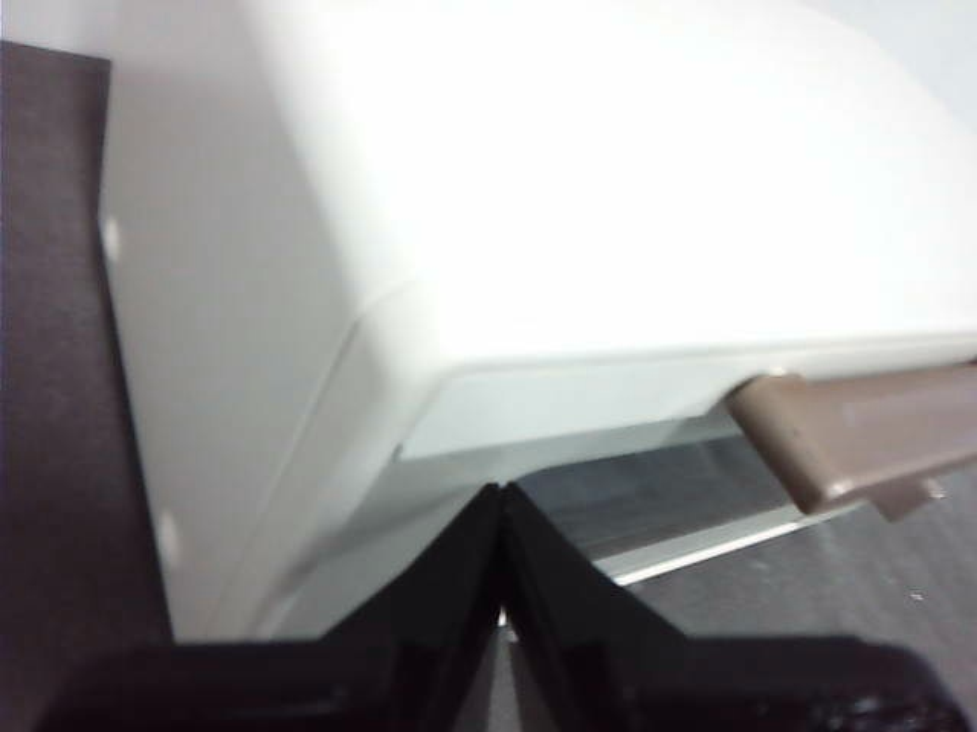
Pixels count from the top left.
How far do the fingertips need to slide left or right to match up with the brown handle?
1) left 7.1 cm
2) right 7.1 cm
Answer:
2
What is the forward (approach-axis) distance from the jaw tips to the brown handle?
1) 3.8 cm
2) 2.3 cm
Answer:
2
